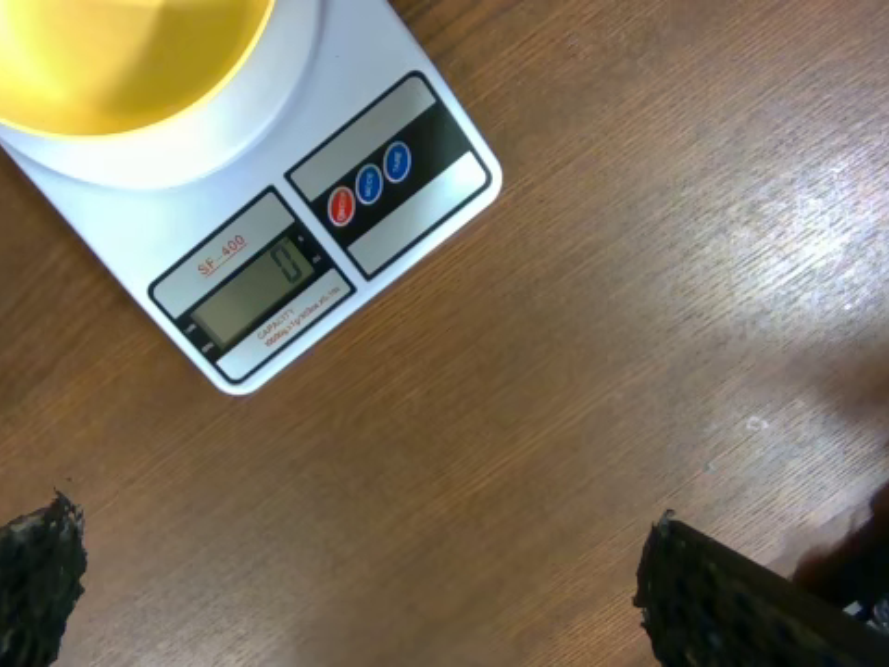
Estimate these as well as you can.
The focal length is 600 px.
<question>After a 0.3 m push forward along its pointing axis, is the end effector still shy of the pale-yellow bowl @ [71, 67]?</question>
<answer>no</answer>
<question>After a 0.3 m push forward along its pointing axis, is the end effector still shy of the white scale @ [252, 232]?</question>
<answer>no</answer>
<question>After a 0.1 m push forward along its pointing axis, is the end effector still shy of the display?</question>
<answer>yes</answer>
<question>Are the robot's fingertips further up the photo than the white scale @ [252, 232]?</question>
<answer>No.</answer>
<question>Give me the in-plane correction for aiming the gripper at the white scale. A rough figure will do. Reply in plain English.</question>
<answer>Roughly 0.05 m to the left and 0.00 m up.</answer>
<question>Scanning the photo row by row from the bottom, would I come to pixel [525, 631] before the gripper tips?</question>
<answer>Yes.</answer>
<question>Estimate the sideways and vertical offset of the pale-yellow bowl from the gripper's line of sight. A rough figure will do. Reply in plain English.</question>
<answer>Needs 0.11 m to the left and 0.06 m up to point at the pale-yellow bowl.</answer>
